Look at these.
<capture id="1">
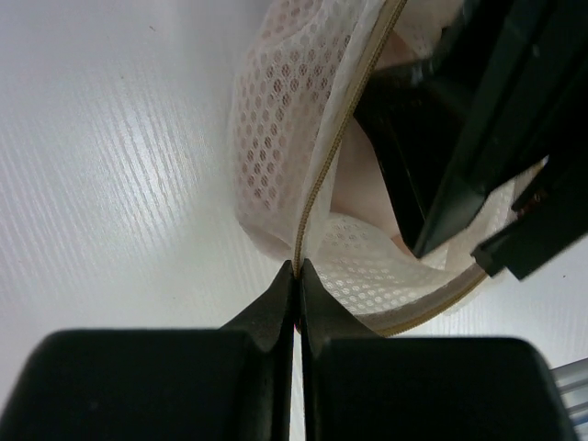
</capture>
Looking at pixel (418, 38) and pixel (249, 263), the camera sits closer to pixel (418, 38).
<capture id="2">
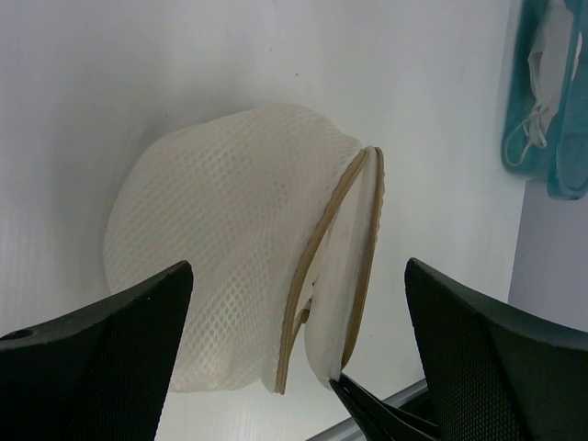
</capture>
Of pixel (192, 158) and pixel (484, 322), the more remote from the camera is pixel (192, 158).
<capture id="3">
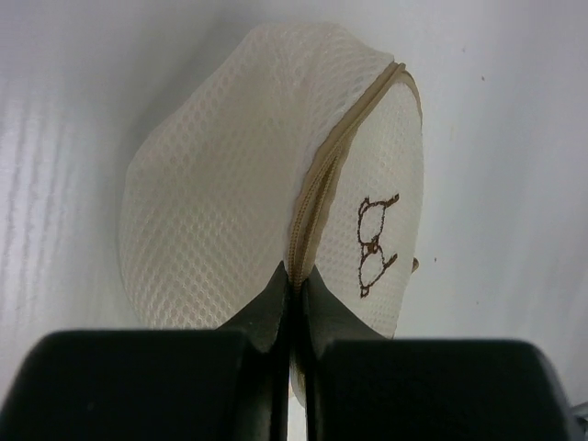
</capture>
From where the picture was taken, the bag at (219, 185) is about 0.154m away.
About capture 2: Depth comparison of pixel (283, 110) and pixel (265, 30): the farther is pixel (265, 30).
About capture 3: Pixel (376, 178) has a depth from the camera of 0.168m.
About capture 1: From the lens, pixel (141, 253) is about 0.196m away.
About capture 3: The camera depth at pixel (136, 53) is 0.154m.
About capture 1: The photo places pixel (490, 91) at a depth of 0.063m.
